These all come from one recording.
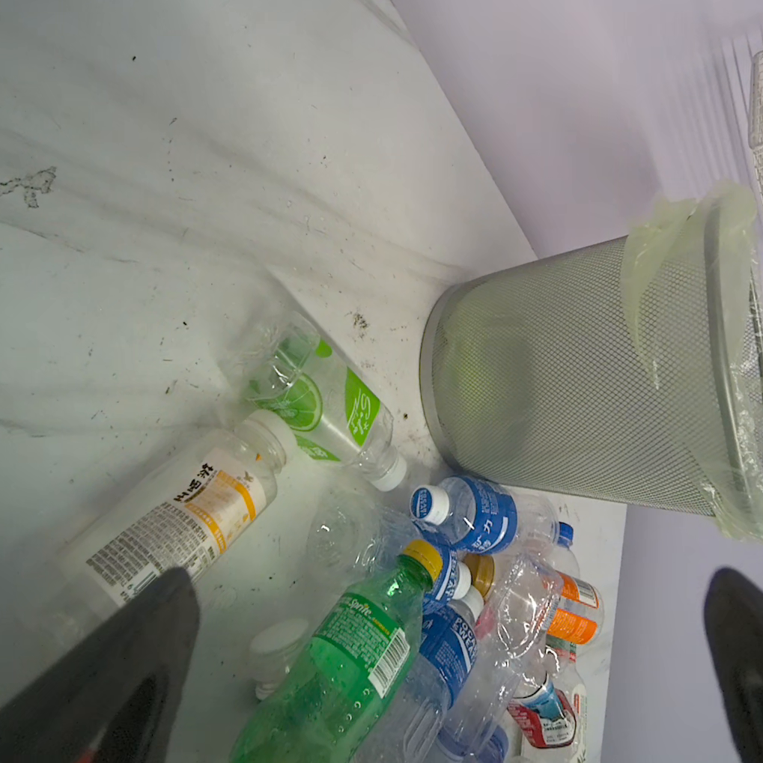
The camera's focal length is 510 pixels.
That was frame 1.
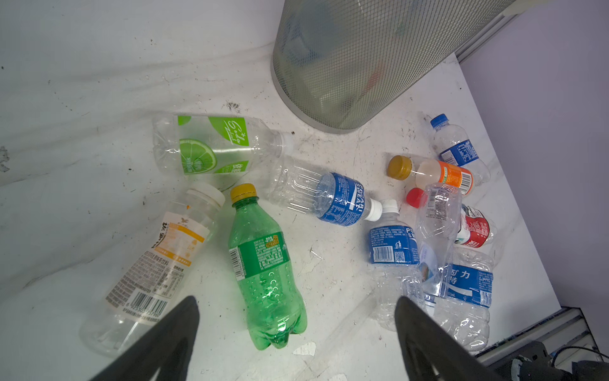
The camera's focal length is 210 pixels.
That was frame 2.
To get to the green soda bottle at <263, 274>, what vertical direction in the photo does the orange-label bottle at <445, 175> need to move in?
down
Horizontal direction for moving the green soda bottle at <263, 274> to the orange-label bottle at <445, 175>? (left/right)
right
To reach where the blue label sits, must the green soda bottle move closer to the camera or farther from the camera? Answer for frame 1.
farther
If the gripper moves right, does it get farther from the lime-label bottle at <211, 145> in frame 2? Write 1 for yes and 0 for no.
1
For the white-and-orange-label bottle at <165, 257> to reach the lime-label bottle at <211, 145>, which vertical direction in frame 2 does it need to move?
up
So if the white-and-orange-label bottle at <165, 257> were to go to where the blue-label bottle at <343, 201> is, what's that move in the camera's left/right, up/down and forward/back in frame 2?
right by 17.2 cm, then up by 4.1 cm, then forward by 8.7 cm
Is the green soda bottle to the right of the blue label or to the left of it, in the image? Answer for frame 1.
left
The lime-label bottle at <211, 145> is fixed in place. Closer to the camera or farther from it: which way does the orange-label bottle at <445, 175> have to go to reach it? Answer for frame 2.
closer
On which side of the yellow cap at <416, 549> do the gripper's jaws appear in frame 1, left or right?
right
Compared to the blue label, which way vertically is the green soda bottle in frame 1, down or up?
down
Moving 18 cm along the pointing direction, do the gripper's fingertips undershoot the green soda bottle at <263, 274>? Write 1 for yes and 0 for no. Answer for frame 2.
0
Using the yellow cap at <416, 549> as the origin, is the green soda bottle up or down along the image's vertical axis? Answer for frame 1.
down
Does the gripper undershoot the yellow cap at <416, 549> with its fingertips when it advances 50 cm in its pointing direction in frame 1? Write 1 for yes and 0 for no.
0
